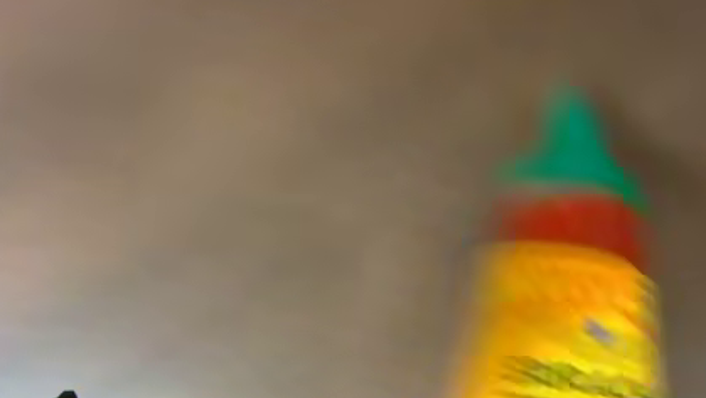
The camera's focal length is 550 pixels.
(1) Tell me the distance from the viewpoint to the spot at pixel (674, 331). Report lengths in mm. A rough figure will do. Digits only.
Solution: 189
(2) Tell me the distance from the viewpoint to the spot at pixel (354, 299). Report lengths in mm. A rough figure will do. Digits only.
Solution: 214
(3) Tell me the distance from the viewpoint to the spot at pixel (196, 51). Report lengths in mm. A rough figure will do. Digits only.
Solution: 265
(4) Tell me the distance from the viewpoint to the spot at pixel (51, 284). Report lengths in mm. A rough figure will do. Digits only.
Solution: 242
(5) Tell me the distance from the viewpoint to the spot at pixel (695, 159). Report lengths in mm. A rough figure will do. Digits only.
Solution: 206
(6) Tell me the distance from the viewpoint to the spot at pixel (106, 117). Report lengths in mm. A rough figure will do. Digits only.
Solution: 263
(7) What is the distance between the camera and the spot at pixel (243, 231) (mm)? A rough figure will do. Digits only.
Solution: 232
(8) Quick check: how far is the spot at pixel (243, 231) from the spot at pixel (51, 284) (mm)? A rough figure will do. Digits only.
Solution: 93
